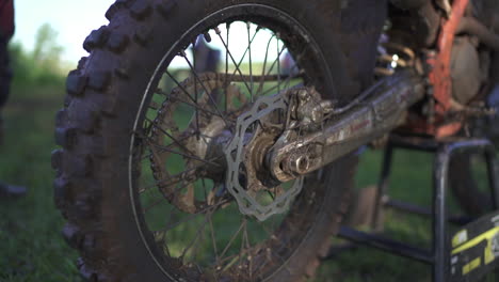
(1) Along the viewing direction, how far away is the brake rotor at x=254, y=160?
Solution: Depth: 131.8 cm.
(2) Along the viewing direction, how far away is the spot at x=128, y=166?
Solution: Depth: 117.4 cm.
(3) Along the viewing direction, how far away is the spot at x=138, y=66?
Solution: Depth: 116.3 cm.
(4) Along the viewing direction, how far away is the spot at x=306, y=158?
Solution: Depth: 134.7 cm.
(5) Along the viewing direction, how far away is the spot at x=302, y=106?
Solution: Depth: 136.4 cm.
